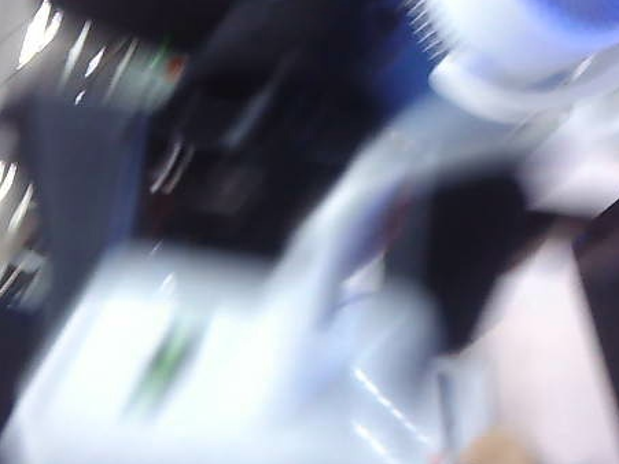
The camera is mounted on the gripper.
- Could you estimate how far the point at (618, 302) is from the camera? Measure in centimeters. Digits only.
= 56.3
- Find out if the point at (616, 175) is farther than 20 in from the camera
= Yep.
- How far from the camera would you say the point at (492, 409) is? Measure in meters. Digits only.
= 0.637
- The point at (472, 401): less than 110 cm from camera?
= Yep.
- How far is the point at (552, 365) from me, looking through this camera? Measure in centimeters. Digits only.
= 60.0
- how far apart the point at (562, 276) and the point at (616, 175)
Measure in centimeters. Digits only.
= 12.2
